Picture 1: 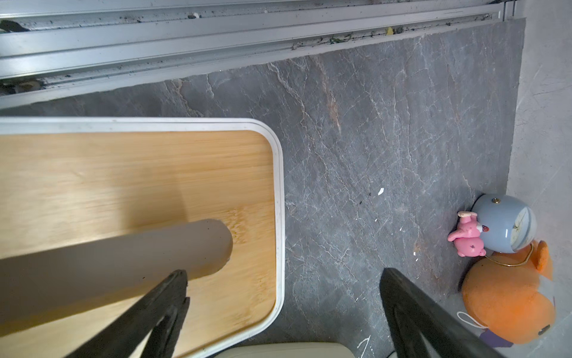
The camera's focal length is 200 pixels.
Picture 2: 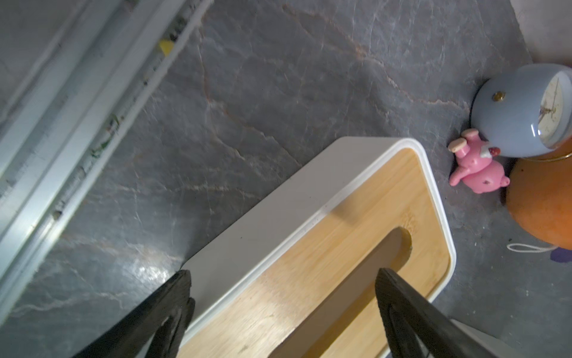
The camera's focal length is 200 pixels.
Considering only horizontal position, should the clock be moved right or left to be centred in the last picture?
left
